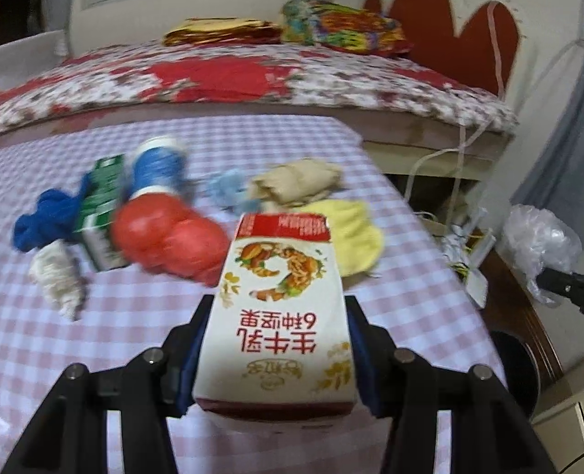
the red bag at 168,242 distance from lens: 8.0 inches
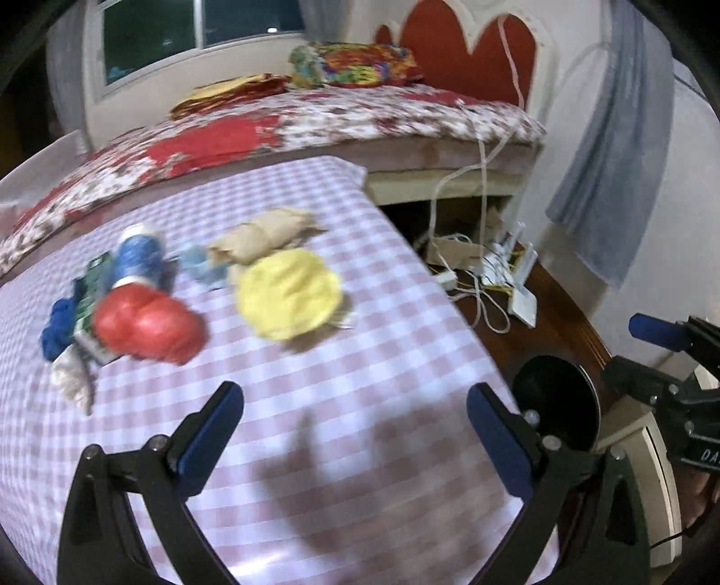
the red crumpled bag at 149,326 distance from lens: 7.1 inches
